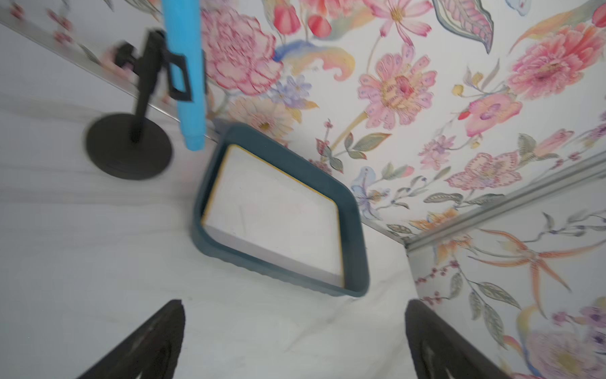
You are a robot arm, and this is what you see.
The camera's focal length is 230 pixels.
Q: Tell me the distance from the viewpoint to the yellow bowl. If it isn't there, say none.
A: none
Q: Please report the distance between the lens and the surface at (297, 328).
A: 0.38 m
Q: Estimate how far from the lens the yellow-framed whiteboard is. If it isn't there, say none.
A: none
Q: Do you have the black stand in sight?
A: yes
